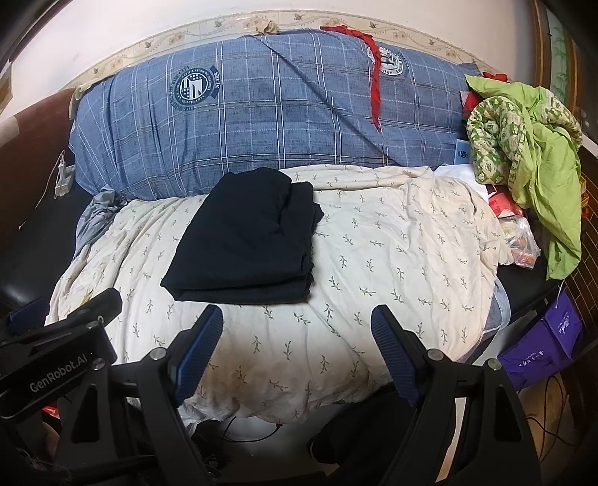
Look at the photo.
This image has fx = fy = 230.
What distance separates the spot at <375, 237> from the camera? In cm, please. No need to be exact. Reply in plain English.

Roughly 45 centimeters.

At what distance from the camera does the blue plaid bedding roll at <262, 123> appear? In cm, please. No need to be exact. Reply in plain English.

About 59 centimeters from the camera.

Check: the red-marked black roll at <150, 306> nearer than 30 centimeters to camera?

I can't find the red-marked black roll in this picture.

